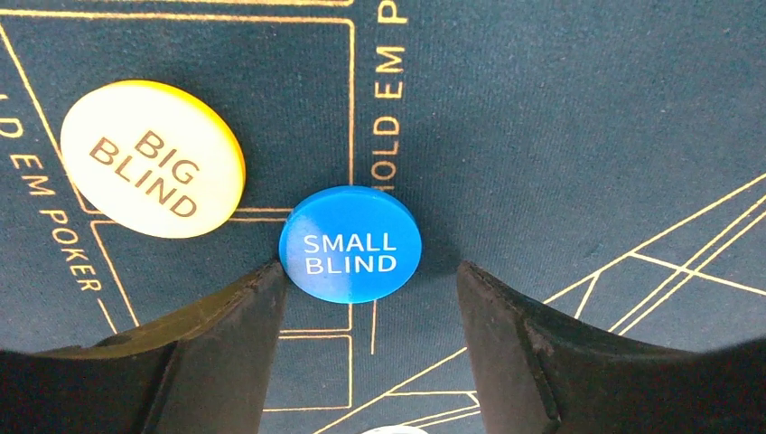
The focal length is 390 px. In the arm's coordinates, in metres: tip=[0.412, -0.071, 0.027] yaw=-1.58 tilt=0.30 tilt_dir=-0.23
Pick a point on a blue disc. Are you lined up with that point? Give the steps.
Blue disc: pixel (350, 240)
Where the gripper would land: (369, 267)
Offset right in the picture ≈ -0.006 m
Offset up in the picture ≈ 0.020 m
Picture right, in the arm's axes = (cos(yaw), sin(yaw)) = (cos(-1.58), sin(-1.58)) = (-0.009, -1.000)
Picture up, in the arm's axes = (-sin(yaw), cos(yaw)) = (1.000, -0.009)
Move = offset right · picture right + offset up · picture up = -0.006 · (-0.009, -1.000) + 0.020 · (1.000, -0.009) = (0.020, 0.006) m
Goal = tip + move = (0.412, -0.071) + (0.020, 0.006) = (0.432, -0.065) m
Length of the move = √(0.020² + 0.006²) = 0.021 m
Lined up (within 0.02 m)? 0.021 ≥ 0.02, so no
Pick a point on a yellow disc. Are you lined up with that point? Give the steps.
Yellow disc: pixel (150, 146)
Where the gripper would land: (369, 267)
Offset right in the picture ≈ -0.062 m
Offset up in the picture ≈ 0.053 m
Picture right, in the arm's axes = (cos(yaw), sin(yaw)) = (cos(-1.58), sin(-1.58)) = (-0.009, -1.000)
Picture up, in the arm's axes = (-sin(yaw), cos(yaw)) = (1.000, -0.009)
Move = offset right · picture right + offset up · picture up = -0.062 · (-0.009, -1.000) + 0.053 · (1.000, -0.009) = (0.054, 0.062) m
Goal = tip + move = (0.412, -0.071) + (0.054, 0.062) = (0.466, -0.009) m
Length of the move = √(0.054² + 0.062²) = 0.082 m
Lined up (within 0.02 m)? 0.082 ≥ 0.02, so no
